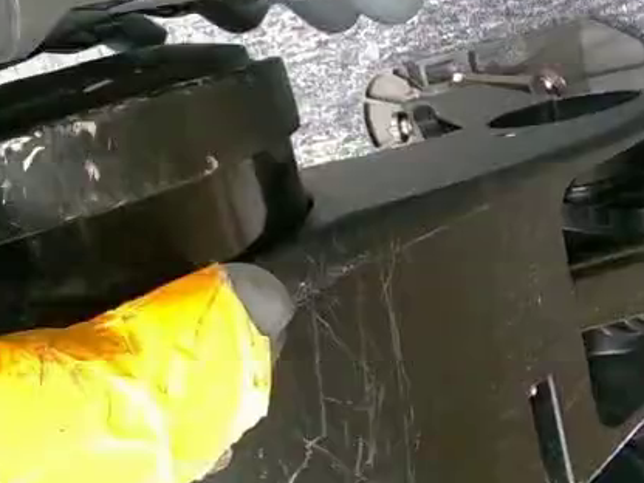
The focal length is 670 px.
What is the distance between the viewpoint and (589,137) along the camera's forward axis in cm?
17.7

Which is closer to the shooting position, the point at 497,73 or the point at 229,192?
the point at 229,192

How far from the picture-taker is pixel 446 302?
14.4 centimetres

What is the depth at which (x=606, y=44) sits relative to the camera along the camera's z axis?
470 mm

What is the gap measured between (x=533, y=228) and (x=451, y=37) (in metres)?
0.39

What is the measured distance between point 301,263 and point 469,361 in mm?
48

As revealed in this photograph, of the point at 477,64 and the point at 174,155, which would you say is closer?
the point at 174,155

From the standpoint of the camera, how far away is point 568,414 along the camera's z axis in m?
0.17

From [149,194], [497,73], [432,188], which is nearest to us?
[149,194]

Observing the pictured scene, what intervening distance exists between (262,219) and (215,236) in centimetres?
1.2

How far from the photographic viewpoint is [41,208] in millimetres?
102

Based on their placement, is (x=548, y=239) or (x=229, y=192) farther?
(x=548, y=239)

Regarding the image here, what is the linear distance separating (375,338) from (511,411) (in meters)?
0.04

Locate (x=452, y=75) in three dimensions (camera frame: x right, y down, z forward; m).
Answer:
(0.096, -0.124, 0.507)

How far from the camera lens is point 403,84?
52.8 centimetres

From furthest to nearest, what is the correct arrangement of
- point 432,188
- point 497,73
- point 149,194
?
point 497,73 > point 432,188 > point 149,194

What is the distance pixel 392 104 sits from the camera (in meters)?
0.53

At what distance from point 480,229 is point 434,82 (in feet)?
1.27

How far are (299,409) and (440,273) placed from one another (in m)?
0.04

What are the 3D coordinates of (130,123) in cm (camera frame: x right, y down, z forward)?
(-3.2, -2.0, 10.7)

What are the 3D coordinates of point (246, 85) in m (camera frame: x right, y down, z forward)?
(-0.014, -0.029, 0.123)

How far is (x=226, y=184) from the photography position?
12.1 cm

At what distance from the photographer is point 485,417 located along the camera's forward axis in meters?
0.15
